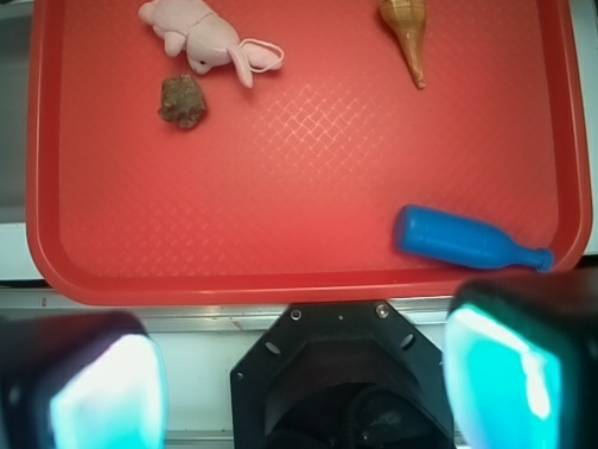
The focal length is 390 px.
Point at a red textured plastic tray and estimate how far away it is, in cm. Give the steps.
Pixel: (304, 206)
Edges: (29, 107), (581, 107)
Apparent size = 581 - 29 = 552 px
True size ≈ 41.4 cm
Distance from the camera = focal length × true size / apparent size = 390 × 41.4 / 552 = 29.2 cm
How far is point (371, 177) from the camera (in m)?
0.29
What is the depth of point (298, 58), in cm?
29.9
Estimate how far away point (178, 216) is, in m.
0.29
